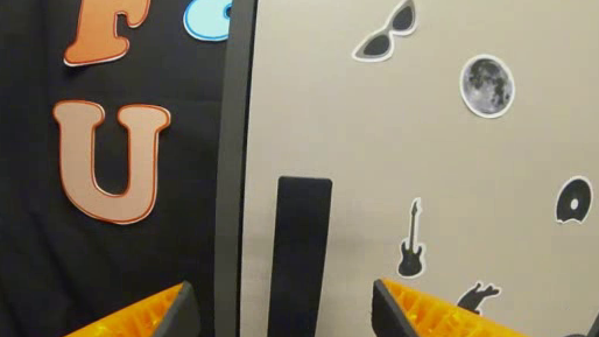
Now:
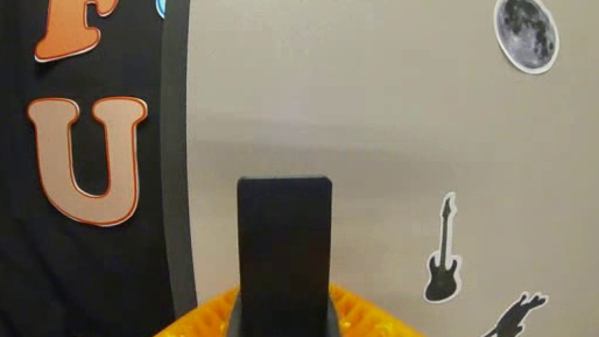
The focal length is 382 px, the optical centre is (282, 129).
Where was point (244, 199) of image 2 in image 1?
[283, 200]
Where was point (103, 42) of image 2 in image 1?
[131, 52]
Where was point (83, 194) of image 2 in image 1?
[102, 192]
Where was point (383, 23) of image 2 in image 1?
[379, 84]
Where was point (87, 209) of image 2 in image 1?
[105, 207]
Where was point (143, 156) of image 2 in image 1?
[164, 162]
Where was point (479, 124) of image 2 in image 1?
[449, 156]
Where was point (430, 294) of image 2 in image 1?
[402, 271]
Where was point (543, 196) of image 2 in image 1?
[498, 211]
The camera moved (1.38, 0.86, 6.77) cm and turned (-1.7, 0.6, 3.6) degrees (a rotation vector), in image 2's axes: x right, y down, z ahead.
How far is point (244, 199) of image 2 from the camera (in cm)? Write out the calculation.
Same point in image 1: (283, 200)
Lens distortion: too large to triangulate
Depth by eye ~ 12.3 cm
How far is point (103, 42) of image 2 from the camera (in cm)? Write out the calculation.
Same point in image 1: (131, 52)
Lens distortion: too large to triangulate
Depth by eye ~ 71.0 cm
